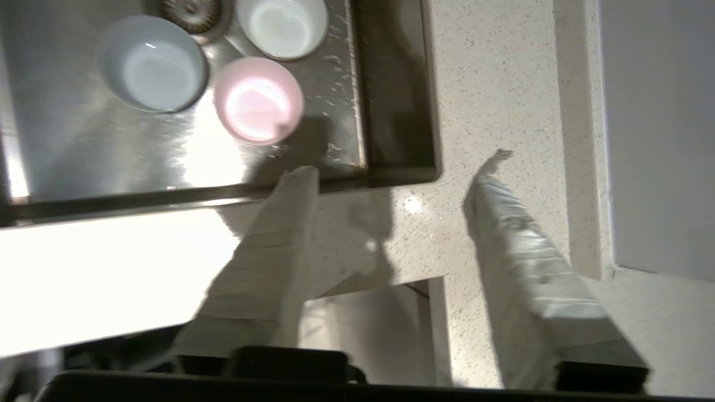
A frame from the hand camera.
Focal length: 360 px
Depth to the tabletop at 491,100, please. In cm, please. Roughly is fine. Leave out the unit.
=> 40
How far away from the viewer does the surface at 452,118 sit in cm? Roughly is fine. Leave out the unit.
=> 39
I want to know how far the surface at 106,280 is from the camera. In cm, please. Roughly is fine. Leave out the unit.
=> 30
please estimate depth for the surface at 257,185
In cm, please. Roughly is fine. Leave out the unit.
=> 53
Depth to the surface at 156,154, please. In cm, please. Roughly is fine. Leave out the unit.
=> 50
